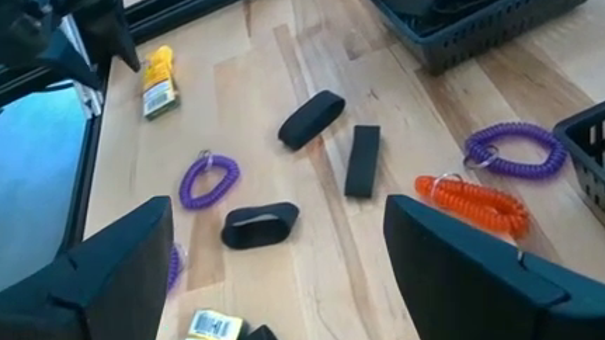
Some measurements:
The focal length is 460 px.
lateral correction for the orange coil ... right
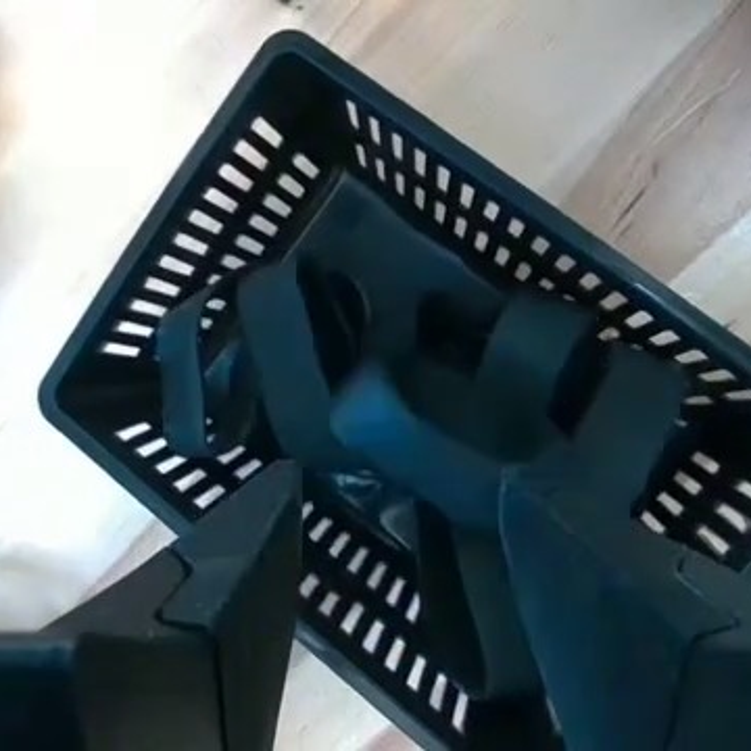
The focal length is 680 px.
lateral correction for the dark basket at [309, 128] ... left
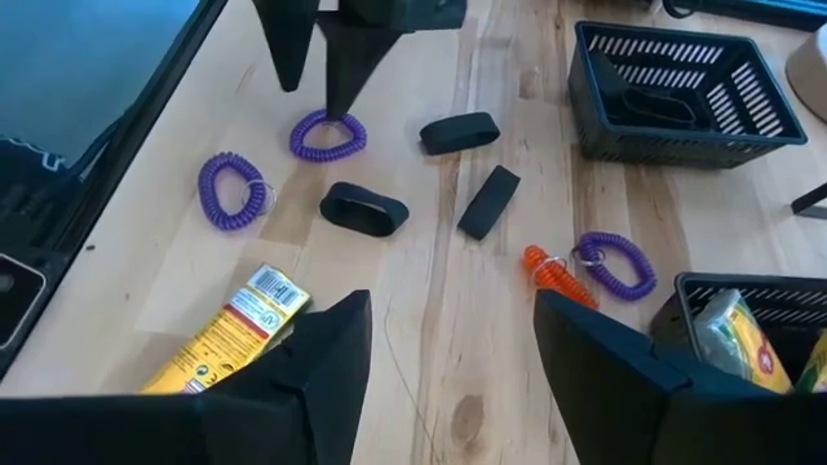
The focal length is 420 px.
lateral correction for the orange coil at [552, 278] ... right
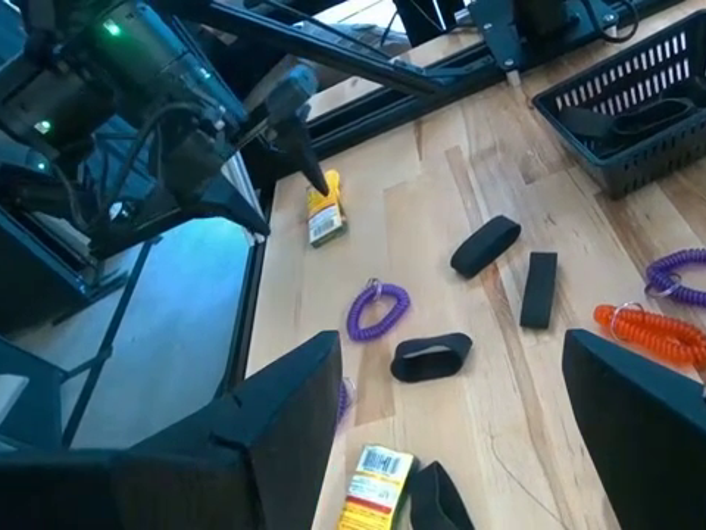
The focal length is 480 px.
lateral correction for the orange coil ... right
